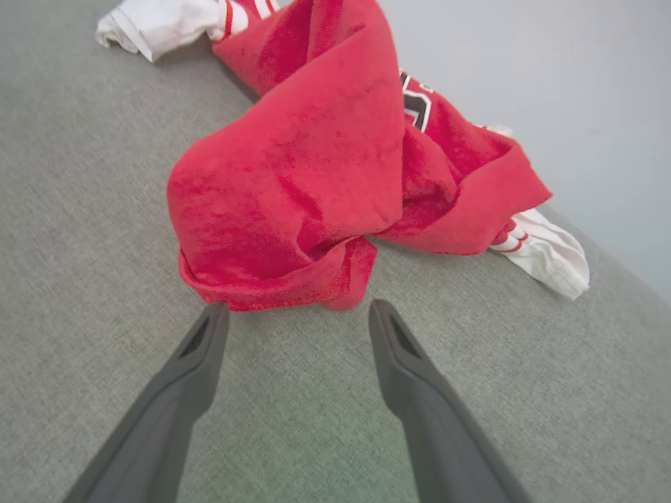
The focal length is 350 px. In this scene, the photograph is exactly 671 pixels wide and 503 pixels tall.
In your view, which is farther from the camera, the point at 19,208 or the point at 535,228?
the point at 535,228

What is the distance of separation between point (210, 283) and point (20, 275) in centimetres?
9.2

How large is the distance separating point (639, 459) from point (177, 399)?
23.3cm

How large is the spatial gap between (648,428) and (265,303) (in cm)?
21.8

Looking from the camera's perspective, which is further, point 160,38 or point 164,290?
point 160,38

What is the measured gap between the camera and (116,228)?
15.7 centimetres

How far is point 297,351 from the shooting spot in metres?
0.155

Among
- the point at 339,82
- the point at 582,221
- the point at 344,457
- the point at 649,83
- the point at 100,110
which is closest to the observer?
the point at 339,82

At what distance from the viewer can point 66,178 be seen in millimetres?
162

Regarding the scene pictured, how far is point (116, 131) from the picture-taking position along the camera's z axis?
185 millimetres

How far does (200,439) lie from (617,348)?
9.40 inches

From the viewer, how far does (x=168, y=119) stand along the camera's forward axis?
20.0cm

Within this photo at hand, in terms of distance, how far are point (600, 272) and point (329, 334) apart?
0.689 ft

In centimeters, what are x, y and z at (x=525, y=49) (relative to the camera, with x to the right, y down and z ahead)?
(18.3, -19.6, 35.5)

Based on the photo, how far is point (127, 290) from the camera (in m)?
0.145

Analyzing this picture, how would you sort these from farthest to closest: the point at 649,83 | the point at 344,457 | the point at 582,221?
the point at 582,221 > the point at 649,83 > the point at 344,457

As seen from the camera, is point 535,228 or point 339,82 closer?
point 339,82

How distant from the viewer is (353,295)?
16.5 cm

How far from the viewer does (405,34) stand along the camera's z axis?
40.0cm

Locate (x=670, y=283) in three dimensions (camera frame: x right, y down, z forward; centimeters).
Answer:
(36.4, 3.5, 41.2)

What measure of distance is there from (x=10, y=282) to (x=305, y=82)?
150 millimetres

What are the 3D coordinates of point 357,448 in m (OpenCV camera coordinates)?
(0.009, 0.081, 0.144)

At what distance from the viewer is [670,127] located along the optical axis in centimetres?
33.3
